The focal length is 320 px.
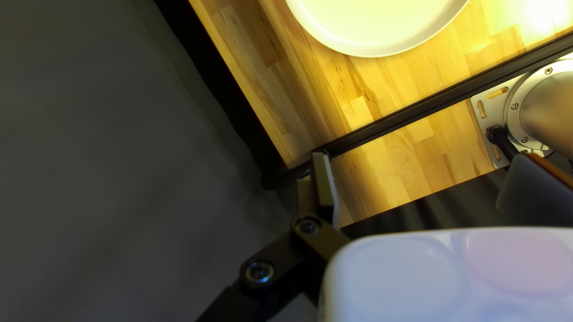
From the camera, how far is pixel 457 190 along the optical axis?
0.509 m

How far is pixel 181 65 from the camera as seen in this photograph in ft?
1.816

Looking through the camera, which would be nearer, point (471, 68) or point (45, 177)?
point (45, 177)

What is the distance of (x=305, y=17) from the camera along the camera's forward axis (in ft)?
1.370

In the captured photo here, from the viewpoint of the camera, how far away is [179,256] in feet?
1.225

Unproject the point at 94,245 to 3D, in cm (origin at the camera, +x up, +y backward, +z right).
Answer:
(-7.0, -28.9, -17.3)

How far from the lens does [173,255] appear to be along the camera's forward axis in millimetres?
366

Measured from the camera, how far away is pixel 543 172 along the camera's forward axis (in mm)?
124

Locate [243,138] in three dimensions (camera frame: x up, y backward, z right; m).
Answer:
(0.063, -0.639, -0.081)

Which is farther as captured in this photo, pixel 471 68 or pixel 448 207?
pixel 448 207

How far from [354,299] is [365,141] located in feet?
1.433

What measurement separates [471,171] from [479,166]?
1.4 centimetres

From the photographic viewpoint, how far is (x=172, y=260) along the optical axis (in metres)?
0.361

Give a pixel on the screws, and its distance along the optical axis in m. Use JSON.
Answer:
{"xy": [515, 106], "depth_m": 0.434}

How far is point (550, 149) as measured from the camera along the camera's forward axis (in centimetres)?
45.4

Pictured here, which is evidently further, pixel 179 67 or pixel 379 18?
pixel 179 67

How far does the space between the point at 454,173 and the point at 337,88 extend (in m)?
0.231

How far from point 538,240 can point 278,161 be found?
47.5 centimetres
